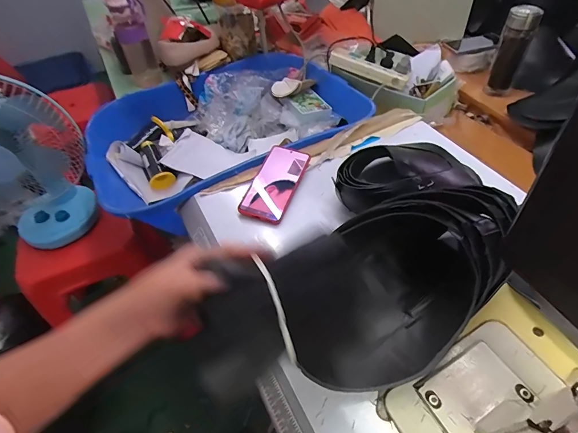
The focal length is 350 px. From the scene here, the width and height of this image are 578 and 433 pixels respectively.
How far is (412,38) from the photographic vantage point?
1156 mm

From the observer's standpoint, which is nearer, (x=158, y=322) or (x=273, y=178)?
(x=158, y=322)

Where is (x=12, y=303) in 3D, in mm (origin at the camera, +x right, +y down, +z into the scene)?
(-966, 305, 1249)

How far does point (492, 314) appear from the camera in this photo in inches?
17.03

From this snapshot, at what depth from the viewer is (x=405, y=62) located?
3.012 feet

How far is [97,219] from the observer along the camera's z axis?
3.098 feet

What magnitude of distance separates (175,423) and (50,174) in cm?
82.2

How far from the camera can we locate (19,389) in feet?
1.050

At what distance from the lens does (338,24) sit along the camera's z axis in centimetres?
111.2

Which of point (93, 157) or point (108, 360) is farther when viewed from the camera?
point (93, 157)

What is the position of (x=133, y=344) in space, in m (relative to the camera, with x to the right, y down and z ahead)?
(-0.149, 0.122, 0.340)

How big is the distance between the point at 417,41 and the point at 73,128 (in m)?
1.053

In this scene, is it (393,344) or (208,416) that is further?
(208,416)

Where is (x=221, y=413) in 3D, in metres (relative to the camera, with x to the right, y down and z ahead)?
(-0.214, 0.625, 1.119)

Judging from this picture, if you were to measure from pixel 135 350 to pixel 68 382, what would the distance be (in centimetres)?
6.6

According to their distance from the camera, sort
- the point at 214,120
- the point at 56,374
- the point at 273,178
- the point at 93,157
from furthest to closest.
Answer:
the point at 214,120
the point at 93,157
the point at 273,178
the point at 56,374

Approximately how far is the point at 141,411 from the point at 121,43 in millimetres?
1091

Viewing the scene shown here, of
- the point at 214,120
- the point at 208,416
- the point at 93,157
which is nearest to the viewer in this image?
the point at 93,157

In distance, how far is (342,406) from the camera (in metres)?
0.402

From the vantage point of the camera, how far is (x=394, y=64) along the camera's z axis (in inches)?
35.84

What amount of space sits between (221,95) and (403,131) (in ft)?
1.682

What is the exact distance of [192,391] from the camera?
1.143 metres

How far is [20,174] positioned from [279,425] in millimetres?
835
